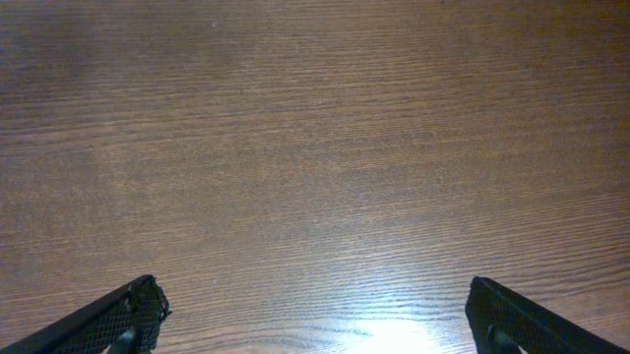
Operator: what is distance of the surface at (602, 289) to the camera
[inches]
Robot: About 11.3 in from the camera.
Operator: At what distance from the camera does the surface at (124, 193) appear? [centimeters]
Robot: The depth is 22.8 cm.
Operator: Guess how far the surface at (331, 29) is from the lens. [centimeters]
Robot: The surface at (331, 29) sits about 25.2 cm away.
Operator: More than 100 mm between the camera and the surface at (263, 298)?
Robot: Yes
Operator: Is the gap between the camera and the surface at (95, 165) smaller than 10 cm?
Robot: No
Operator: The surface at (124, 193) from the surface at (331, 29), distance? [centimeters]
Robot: It's about 19.9 cm.
